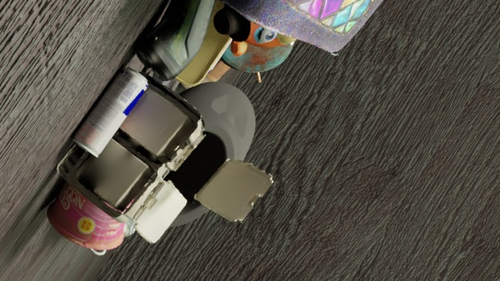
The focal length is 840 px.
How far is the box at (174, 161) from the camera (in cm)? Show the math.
Endpoints: (58, 176), (272, 176)
Actual size: about 22.8 cm
Size in pixels = 272 - 58 = 214 px
Distance from the camera = focal length * actual size / size in pixels = 840 * 22.8 / 214 = 89.5 cm
